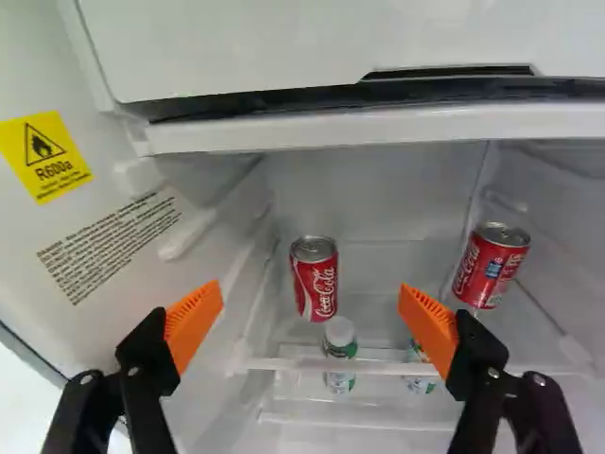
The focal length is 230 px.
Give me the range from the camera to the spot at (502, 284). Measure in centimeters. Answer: I'd say 27.2 centimeters.
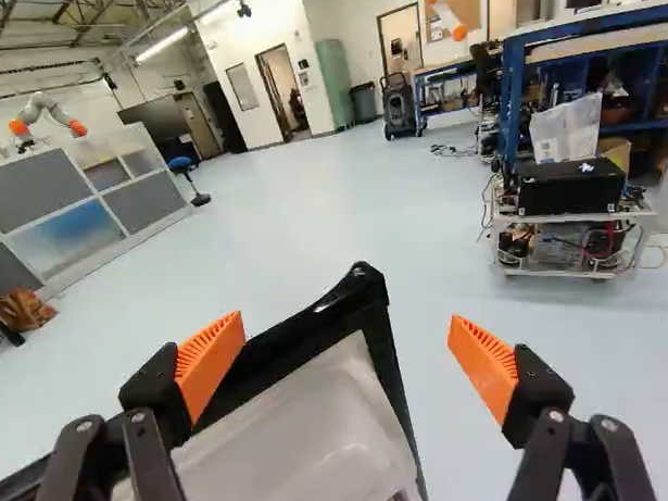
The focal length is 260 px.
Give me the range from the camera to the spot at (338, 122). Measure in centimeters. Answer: I'd say 652.6 centimeters.
